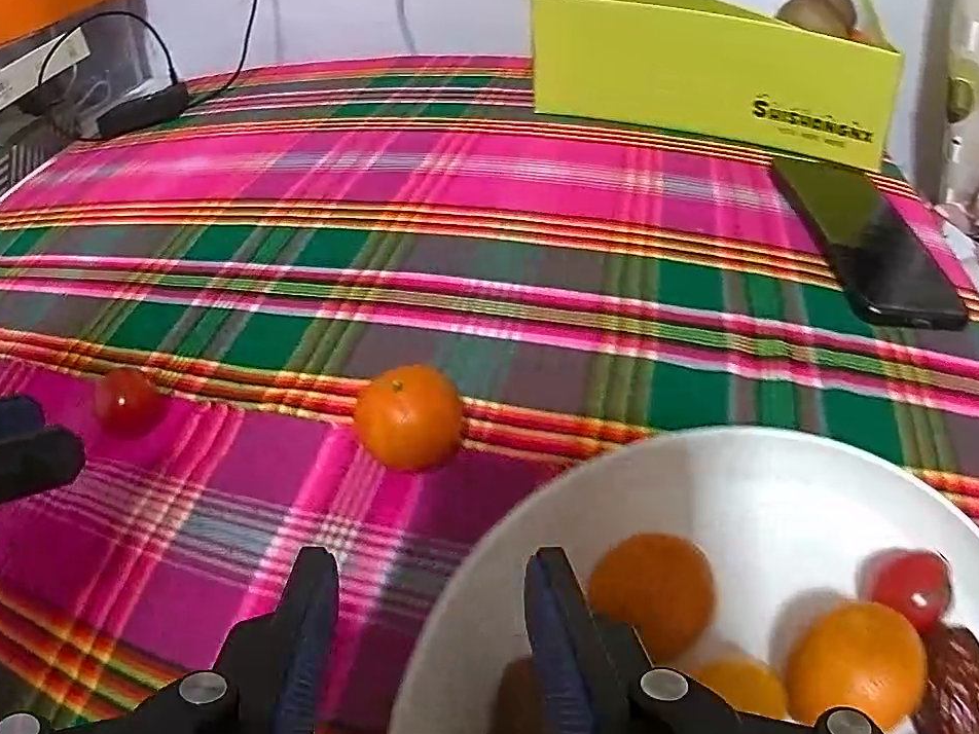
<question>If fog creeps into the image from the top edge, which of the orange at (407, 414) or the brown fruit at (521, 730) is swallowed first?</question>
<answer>the orange</answer>
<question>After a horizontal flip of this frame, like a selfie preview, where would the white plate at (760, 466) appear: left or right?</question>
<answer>left</answer>
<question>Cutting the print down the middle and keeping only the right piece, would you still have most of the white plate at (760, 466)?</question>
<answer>yes</answer>
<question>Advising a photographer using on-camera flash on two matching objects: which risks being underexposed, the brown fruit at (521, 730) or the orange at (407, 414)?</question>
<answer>the orange</answer>
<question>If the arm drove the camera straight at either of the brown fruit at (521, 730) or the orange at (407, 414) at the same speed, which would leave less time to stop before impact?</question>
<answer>the brown fruit</answer>
